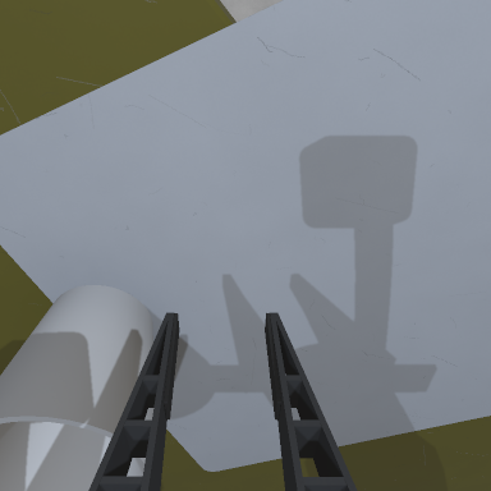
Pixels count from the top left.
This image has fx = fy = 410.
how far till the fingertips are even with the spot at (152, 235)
6.5 cm
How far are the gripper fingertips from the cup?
6.8 cm
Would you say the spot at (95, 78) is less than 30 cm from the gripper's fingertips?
Yes
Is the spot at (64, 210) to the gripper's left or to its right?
Left
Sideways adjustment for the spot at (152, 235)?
Left: 3.3 cm
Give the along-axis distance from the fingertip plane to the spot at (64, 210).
6.5 cm
